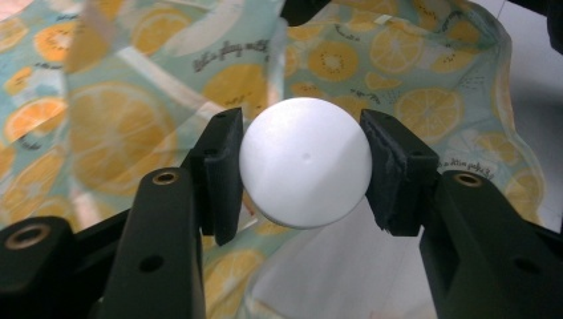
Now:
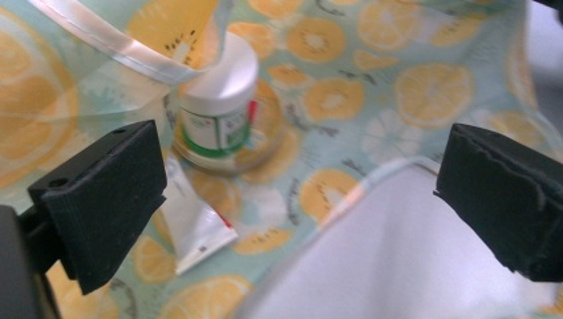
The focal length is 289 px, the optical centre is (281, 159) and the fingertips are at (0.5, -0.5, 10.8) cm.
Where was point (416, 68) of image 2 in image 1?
[416, 91]
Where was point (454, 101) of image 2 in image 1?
[446, 121]
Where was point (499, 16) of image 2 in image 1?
[489, 51]
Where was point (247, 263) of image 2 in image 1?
[264, 242]
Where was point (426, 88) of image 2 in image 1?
[423, 109]
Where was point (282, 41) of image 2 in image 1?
[304, 61]
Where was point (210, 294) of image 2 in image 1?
[235, 261]
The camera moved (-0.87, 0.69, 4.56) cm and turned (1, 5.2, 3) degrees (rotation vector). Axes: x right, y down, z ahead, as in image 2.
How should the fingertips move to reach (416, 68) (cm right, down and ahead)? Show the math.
Match in image 1: (416, 91)
Lens distortion: small
With the camera's turn undone = (416, 91) rotated by (-1, -5.2, -3) degrees = (381, 93)
Shift in x = 381 - 416 = -35 px
Pixels from centre = 381 - 281 = 100 px
Depth = (focal length * move right - pixels from centre * move ahead) / shift = (289 * (-0.87) - 100 * 4.56) / (-35) = (-251.43 - 456) / (-35) = -707.43 / (-35) = 20.2 cm
Right of the camera = (x - centre x) * depth / focal length = (416 - 281) * 20.2 / 289 = 9.4 cm
Down from the camera = (y - centre y) * depth / focal length = (68 - 159) * 20.2 / 289 = -6.4 cm
From the fingertips = (right, down, depth) - fingertips = (9.4, -6.4, 20.2) - (0.5, -0.5, 10.8) = (8.9, -5.9, 9.4) cm
Between the fingers? no
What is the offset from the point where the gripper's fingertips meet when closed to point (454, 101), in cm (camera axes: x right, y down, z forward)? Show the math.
Match in image 1: (446, 121)
Lens distortion: small
With the camera's turn undone = (446, 121) rotated by (-1, -5.2, -3) degrees = (411, 120)
Shift in x = 411 - 454 = -43 px
Pixels from centre = 411 - 281 = 130 px
Depth = (focal length * move right - pixels from centre * move ahead) / shift = (289 * (-0.87) - 130 * 4.56) / (-43) = (-251.43 - 592.8) / (-43) = -844.23 / (-43) = 19.6 cm
Right of the camera: about 11.9 cm
Down from the camera: about -4.0 cm
From the fingertips = (right, down, depth) - fingertips = (11.9, -4.0, 19.6) - (0.5, -0.5, 10.8) = (11.4, -3.5, 8.8) cm
Between the fingers? no
